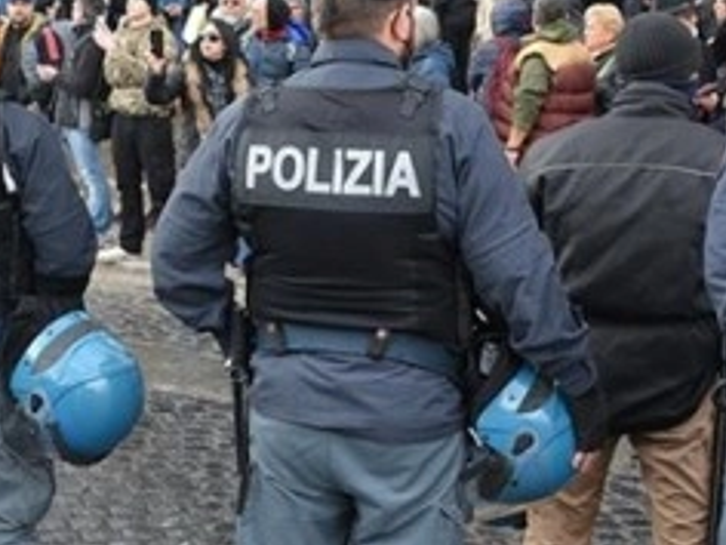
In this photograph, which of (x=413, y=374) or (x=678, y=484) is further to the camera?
(x=678, y=484)

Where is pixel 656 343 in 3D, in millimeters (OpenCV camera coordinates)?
(750, 182, 5086)

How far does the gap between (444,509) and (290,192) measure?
78 cm

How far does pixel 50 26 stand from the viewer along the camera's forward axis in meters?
14.7

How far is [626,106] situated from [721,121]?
5883mm

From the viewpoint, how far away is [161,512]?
755cm

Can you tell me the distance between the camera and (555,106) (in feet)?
29.4

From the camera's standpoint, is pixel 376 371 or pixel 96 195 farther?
pixel 96 195

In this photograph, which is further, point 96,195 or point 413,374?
point 96,195

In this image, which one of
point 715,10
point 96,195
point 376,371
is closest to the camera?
point 376,371

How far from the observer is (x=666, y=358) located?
16.7ft

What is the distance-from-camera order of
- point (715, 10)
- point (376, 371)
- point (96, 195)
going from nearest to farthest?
point (376, 371)
point (96, 195)
point (715, 10)

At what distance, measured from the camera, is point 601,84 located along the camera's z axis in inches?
343

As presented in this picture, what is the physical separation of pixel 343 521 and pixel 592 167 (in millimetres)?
1209

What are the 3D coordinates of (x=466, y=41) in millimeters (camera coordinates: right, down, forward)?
(799, -1802, 15529)

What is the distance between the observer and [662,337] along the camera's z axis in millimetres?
5092

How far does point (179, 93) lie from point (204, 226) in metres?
8.93

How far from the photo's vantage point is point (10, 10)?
13851mm

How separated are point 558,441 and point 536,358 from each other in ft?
0.71

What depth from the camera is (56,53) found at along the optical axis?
14258 mm

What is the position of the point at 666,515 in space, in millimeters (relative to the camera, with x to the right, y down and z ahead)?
(796, 641, 5213)

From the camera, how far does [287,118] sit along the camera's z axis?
14.4ft

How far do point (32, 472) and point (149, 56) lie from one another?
852 cm
